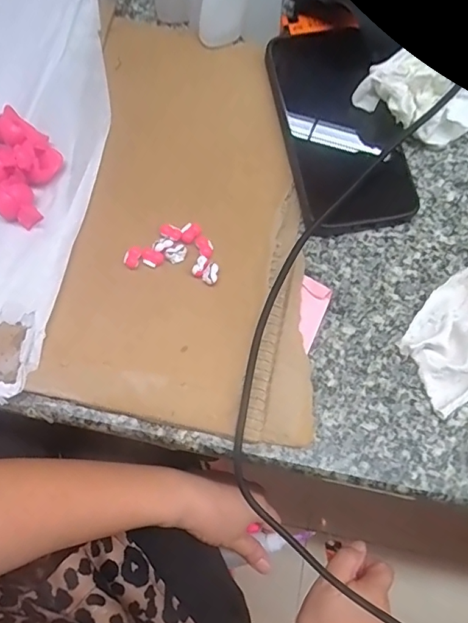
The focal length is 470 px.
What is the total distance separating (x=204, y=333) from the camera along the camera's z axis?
303 millimetres

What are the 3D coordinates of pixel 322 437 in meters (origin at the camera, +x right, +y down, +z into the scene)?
(0.054, 0.080, 0.288)

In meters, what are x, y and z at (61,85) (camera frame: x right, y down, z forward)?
(-0.130, -0.163, 0.365)

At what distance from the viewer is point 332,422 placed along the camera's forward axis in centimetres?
29.3

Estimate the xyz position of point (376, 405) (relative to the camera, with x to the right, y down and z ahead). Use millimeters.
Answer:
(89, 61, 299)

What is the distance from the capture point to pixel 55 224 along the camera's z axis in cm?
32.3

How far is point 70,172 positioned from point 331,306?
0.666 ft

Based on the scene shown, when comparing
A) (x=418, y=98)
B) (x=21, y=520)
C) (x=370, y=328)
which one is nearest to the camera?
(x=21, y=520)

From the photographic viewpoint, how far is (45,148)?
0.327 meters

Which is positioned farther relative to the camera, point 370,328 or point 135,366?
point 370,328

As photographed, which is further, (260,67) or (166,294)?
(260,67)

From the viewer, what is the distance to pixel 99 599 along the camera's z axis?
0.931 ft

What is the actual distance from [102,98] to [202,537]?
0.348m

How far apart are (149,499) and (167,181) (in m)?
0.227

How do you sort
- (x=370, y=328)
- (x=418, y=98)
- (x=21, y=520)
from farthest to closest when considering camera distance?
(x=418, y=98), (x=370, y=328), (x=21, y=520)

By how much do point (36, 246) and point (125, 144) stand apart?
0.325 feet

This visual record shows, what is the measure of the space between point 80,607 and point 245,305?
23.0 cm

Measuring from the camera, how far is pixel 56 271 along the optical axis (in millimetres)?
306

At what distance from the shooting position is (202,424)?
28.3 cm

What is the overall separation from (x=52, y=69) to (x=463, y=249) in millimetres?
325

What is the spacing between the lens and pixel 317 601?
36.5cm

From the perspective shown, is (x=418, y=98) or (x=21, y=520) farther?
(x=418, y=98)

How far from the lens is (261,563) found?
0.397 meters
